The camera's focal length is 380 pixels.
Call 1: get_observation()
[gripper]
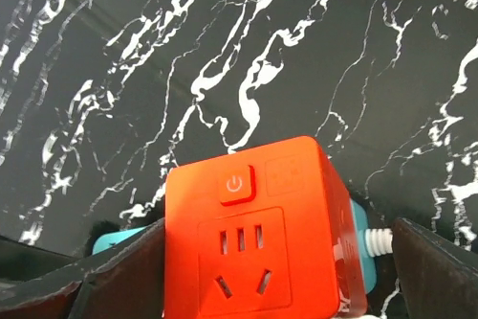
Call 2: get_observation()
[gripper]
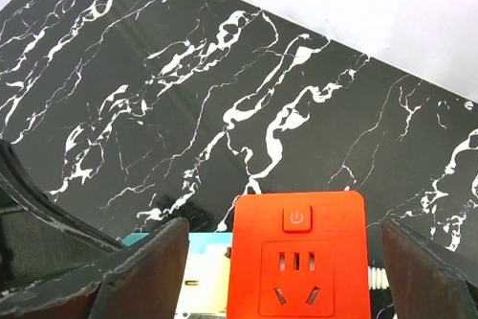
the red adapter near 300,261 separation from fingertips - 0.6 inches
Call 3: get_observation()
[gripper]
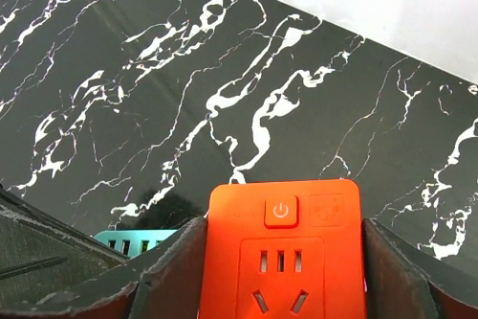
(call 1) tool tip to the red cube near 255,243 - 1.7 inches
